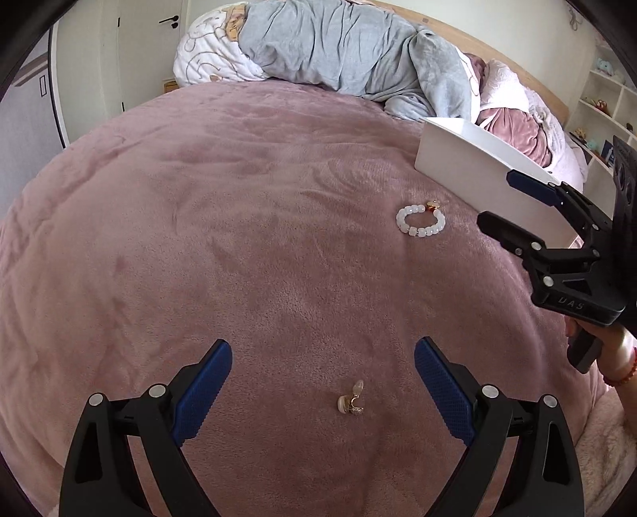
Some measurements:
Using depth, how far is the spot at [450, 354] from the spot at [240, 204]? I need it in meters. Answer in a sentence. From the spot at [450, 354] to the spot at [240, 204] it is 0.253 meters.
Using depth, how far is the spot at [280, 177] from the spot at [311, 403]? I need it in meters. Answer in a sentence. From the spot at [280, 177] to the spot at [311, 403] it is 0.263 meters.
Using depth, how far is the spot at [341, 354] from the spot at [398, 151]? I need it in meters. Answer in a sentence. From the spot at [341, 354] to the spot at [398, 151] it is 0.394 meters.
What's the z-distance of the spot at [311, 403] from the camera? I need it in meters. Answer in a sentence. The distance between the camera and the spot at [311, 403] comes out to 0.147 meters.
Camera distance of the spot at [341, 354]? I need it in meters. Answer in a sentence. The spot at [341, 354] appears at a camera distance of 0.170 meters.
What's the depth of the spot at [240, 204] in this frame? I need it in meters. Answer in a sentence. The range from the camera to the spot at [240, 204] is 0.250 meters.
